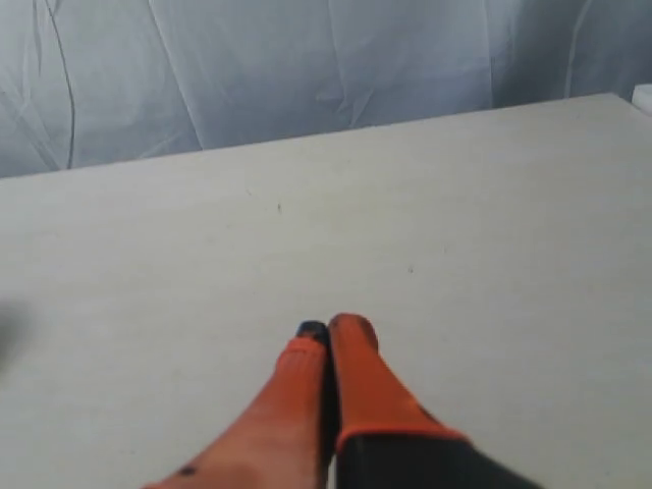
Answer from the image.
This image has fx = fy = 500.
camera to the point at (385, 336) distance pls
In cm, please. Round it. Use a full sentence.
Seen from the camera, the point at (385, 336) lies at a depth of 38cm.

How far does the point at (487, 96) lie from the point of view of this shot in cm? Round it. Use a full sentence.
The point at (487, 96) sits 80cm from the camera.

Estimate the distance between the camera and the point at (166, 472). In cm, please. Round it. Use a full sentence.
The depth of the point at (166, 472) is 31cm.

How much more distant from the viewpoint is the point at (26, 129) than the point at (256, 412) in cm? Round it. Use a full sentence.
In this image, the point at (26, 129) is behind the point at (256, 412) by roughly 75cm.

the point at (26, 207) or the point at (511, 38) nearer to camera
Use a full sentence.
Of the point at (26, 207) and the point at (511, 38), the lower depth value goes to the point at (26, 207).

